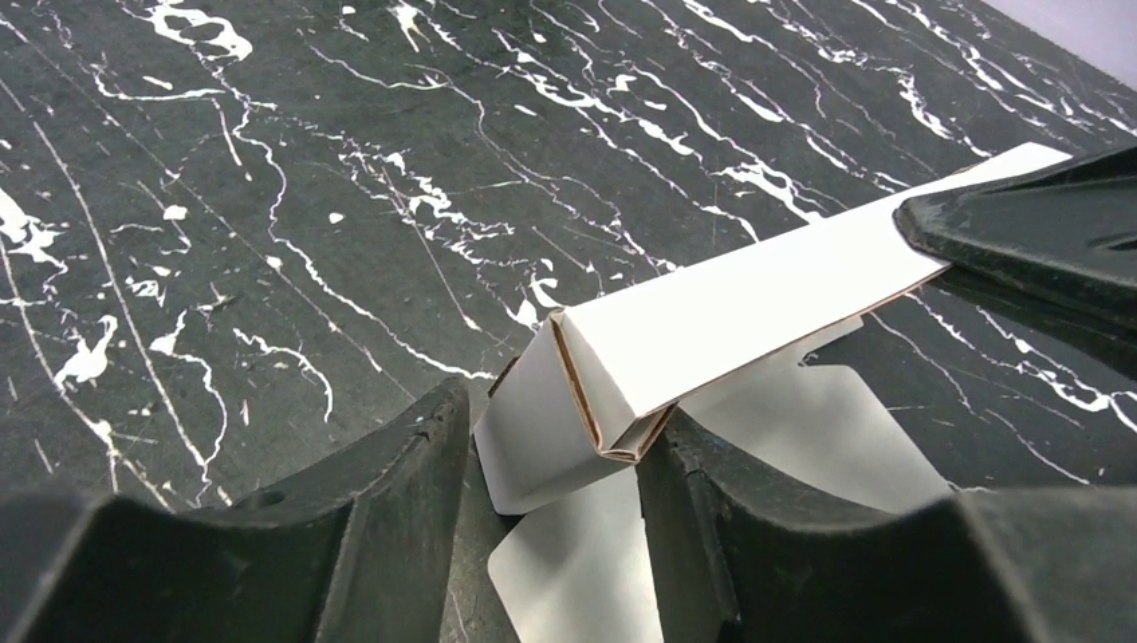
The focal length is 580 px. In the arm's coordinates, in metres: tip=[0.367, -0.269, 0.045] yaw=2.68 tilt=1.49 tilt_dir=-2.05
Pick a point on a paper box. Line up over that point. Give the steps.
Paper box: pixel (625, 351)
Where the gripper would land: (524, 442)
Offset right in the picture ≈ 0.000 m
Offset up in the picture ≈ -0.018 m (measured in the arm's xy plane; from this camera angle, the point appears above the landing spot)
Picture right, in the arm's axes = (cos(yaw), sin(yaw)) = (cos(2.68), sin(2.68)) = (-0.895, 0.445)
Picture up, in the arm's axes = (-sin(yaw), cos(yaw)) = (-0.445, -0.895)
Move = offset right × picture right + offset up × picture up = 0.000 × (-0.895, 0.445) + (-0.018) × (-0.445, -0.895) = (0.008, 0.016) m
Target = tip + move = (0.367, -0.269) + (0.008, 0.016) = (0.375, -0.253) m
Distance to move = √(0.008² + 0.016²) = 0.018 m
Already lined up (within 0.02 m)? 0.018 < 0.02, so yes
